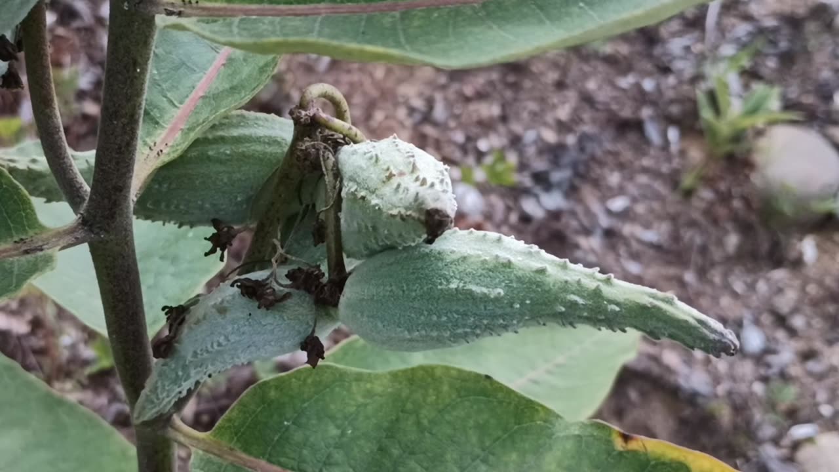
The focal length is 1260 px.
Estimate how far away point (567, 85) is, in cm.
87.0
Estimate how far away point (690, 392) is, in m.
0.731
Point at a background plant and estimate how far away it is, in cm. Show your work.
Position in the image: (733, 110)
Edge pixels: (691, 191), (760, 42)
Size in the image = sqrt((760 - 691)**2 + (191 - 42)**2) = 164 px
Real size ~ 11.0 cm
Depth = focal length * real size / size in the image = 1260 * 11.0 / 164 = 84.5 cm
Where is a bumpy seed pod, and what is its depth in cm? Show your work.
Position in the image: (503, 296)
Edge pixels: (345, 286), (734, 337)
Size in the image = sqrt((734 - 345)**2 + (337 - 286)**2) = 392 px
Real size ~ 8.7 cm
Depth = focal length * real size / size in the image = 1260 * 8.7 / 392 = 28.0 cm
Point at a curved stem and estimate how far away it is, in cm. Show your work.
Position in the image: (332, 217)
Edge pixels: (329, 152), (337, 280)
Size in the image = sqrt((337 - 329)**2 + (280 - 152)**2) = 128 px
Real size ~ 2.9 cm
Depth = focal length * real size / size in the image = 1260 * 2.9 / 128 = 28.5 cm
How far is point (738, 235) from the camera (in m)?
0.823
